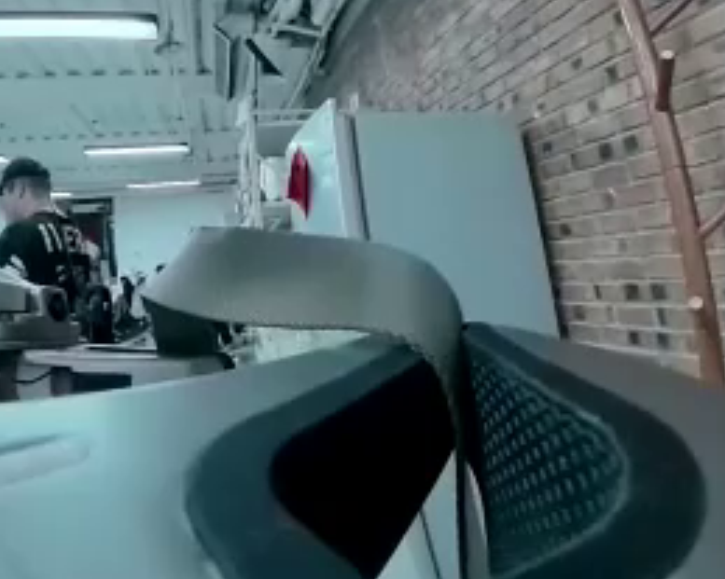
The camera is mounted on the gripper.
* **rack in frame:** True
